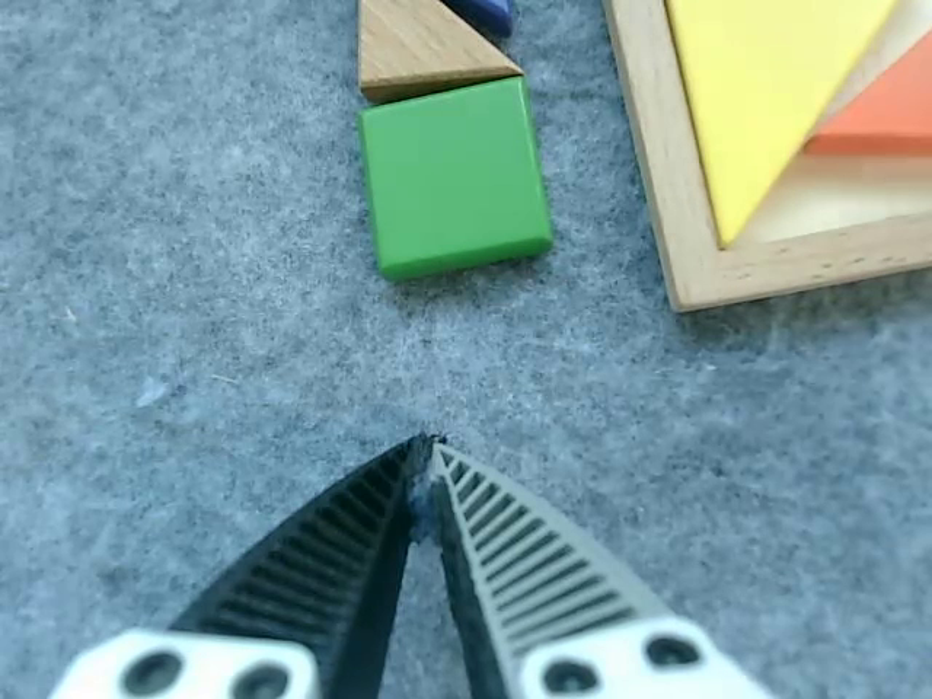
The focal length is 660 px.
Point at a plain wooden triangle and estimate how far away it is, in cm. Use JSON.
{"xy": [430, 51], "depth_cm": 13.2}
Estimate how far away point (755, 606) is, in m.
0.122
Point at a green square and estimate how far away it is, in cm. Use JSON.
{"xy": [453, 176], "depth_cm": 12.9}
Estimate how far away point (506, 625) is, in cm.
8.1
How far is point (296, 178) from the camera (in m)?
0.143
